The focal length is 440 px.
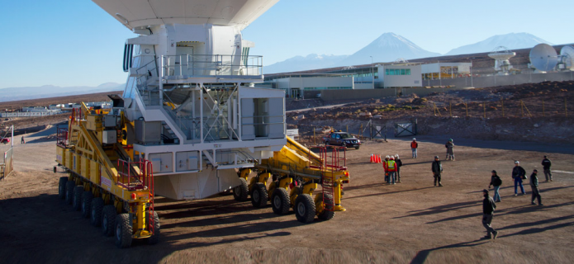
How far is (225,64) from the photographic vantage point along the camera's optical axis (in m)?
14.9

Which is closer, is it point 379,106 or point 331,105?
point 379,106

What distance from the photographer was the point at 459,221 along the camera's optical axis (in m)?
12.9

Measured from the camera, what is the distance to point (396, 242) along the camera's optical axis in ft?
35.9

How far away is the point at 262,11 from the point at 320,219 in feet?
25.1

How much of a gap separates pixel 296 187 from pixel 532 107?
3666 centimetres

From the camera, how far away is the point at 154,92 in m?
14.6

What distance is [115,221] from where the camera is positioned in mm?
12359

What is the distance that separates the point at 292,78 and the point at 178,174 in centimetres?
5847

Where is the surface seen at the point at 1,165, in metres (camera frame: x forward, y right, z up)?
(24.36, -15.67, -1.83)

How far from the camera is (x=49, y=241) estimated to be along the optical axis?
12.3 metres

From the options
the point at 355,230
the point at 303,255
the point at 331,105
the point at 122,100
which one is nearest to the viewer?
the point at 303,255

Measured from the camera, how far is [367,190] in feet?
62.0

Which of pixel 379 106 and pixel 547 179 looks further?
pixel 379 106

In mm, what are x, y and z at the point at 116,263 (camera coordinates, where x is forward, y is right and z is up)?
(10500, -4042, -3115)

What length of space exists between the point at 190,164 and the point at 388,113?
3905 centimetres

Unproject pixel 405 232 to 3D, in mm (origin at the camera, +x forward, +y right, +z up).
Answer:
(11977, 3185, -2706)

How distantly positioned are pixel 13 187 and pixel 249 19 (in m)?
15.3

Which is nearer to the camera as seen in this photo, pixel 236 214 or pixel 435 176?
pixel 236 214

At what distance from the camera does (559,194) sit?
15945 millimetres

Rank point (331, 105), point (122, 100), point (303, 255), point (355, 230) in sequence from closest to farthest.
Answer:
point (303, 255), point (355, 230), point (122, 100), point (331, 105)

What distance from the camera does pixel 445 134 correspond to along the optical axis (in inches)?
1506

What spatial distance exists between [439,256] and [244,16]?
1003cm
